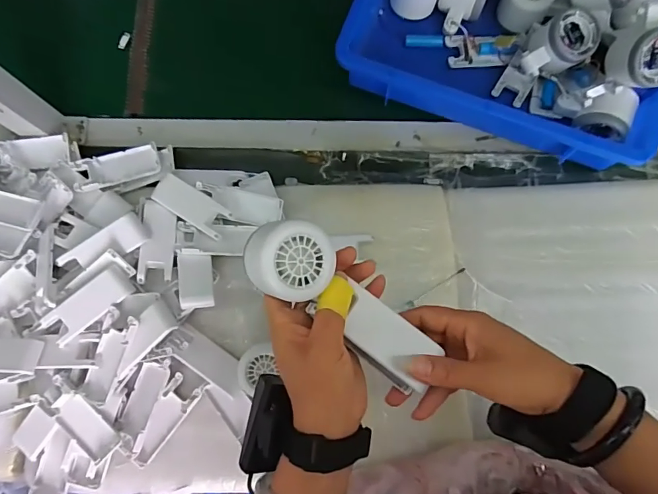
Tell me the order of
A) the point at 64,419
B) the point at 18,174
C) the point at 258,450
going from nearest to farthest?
1. the point at 258,450
2. the point at 64,419
3. the point at 18,174

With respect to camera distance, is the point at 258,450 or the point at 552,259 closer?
the point at 258,450

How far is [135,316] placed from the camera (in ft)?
1.607

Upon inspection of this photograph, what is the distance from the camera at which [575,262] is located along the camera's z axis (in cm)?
53.1

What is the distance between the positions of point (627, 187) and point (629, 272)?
100 mm

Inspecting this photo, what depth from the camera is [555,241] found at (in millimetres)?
533

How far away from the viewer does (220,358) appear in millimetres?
502

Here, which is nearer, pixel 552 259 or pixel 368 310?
pixel 368 310

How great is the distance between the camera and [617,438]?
30.1 centimetres

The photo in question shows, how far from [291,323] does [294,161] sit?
11.55 inches

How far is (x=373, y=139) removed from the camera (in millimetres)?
578

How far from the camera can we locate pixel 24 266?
1.685 feet

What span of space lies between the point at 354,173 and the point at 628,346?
1.236 feet

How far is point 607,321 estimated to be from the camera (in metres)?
0.521

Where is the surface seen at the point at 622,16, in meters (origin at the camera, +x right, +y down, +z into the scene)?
(0.340, -0.266, 0.539)

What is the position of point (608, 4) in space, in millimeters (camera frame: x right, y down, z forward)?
(311, -270, 520)

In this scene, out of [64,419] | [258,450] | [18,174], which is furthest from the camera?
[18,174]

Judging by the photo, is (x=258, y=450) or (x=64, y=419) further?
(x=64, y=419)

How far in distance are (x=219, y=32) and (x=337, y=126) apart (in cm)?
26.1

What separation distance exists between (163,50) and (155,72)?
0.120 feet

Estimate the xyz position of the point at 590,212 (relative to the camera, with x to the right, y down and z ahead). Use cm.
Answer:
(30.8, -4.0, 53.8)

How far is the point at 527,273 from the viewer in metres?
0.529

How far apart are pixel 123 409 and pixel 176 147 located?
1.045ft
